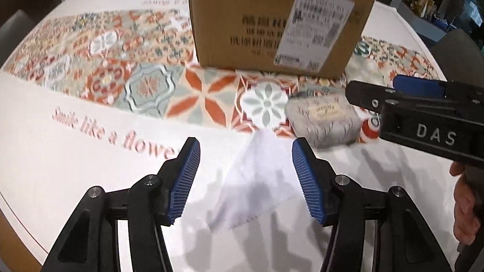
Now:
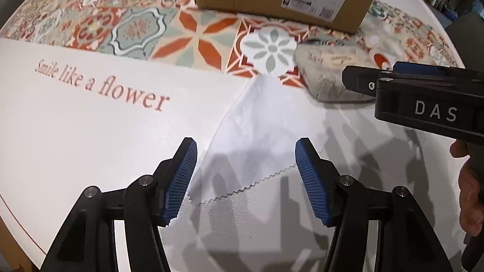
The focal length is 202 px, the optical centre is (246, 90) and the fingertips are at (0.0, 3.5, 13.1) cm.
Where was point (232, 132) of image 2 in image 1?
[237, 179]
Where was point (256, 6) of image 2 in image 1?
[251, 64]
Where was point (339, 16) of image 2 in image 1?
[324, 66]
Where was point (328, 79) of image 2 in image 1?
[312, 132]
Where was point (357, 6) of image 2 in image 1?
[340, 56]
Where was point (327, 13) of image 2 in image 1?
[314, 65]
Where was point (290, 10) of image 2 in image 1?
[281, 65]
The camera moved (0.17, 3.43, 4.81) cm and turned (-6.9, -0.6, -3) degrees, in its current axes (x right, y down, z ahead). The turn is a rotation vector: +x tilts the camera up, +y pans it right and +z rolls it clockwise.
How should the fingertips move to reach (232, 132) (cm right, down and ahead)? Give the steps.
In image 1: (237, 179)
Lens distortion: too large to triangulate
Depth ≈ 16.8 cm
Right of the camera = (x - centre x) · depth / focal length = (232 - 246) · 16.8 / 202 = -1.2 cm
Down from the camera = (y - centre y) · depth / focal length = (132 - 90) · 16.8 / 202 = 3.5 cm
From the fingertips = (right, down, depth) - fingertips = (-1.2, 3.5, 16.8) - (0.0, 3.5, 13.1) = (-1.2, 0.0, 3.7) cm
Between the fingers? no
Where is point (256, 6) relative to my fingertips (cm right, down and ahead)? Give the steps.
In image 1: (251, 64)
Lens distortion: too large to triangulate
Depth ≈ 24.2 cm
Right of the camera ≈ 1.3 cm
Down from the camera ≈ -10.7 cm
From the fingertips = (right, down, depth) - fingertips = (1.3, -10.7, 24.2) - (0.0, 3.5, 13.1) = (1.3, -14.2, 11.1) cm
Between the fingers? no
